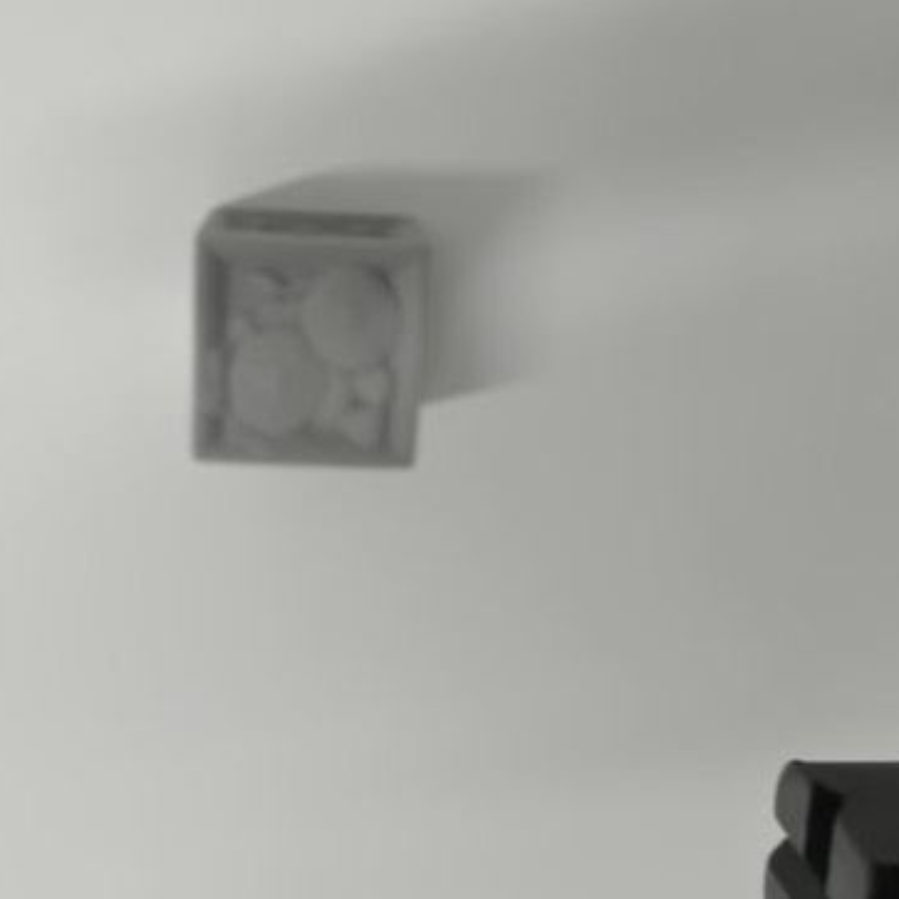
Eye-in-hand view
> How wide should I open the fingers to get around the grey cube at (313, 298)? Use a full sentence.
In reality, the grey cube at (313, 298) is 5.2 cm wide.
